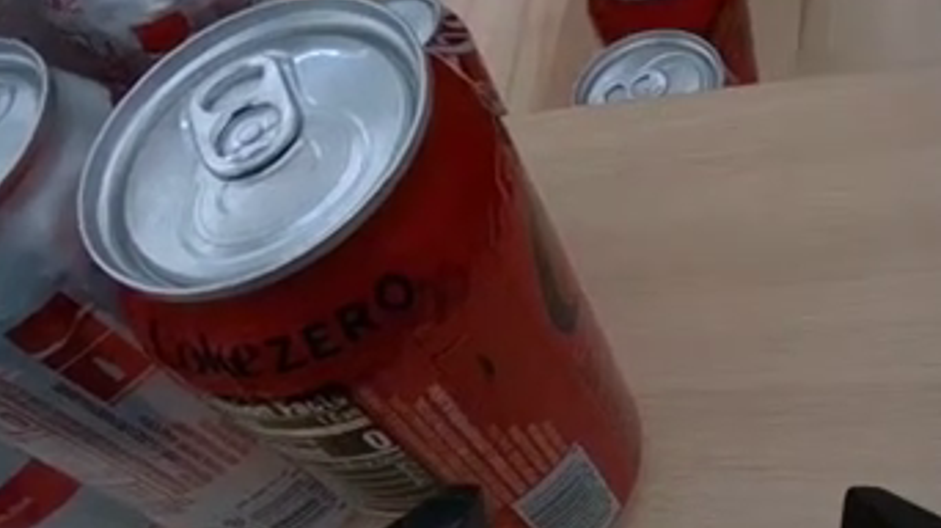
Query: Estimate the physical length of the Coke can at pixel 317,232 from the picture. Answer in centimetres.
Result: 12.1 centimetres
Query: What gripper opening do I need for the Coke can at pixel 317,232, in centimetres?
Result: 5.5 centimetres
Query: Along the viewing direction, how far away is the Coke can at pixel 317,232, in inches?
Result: 4.3 inches
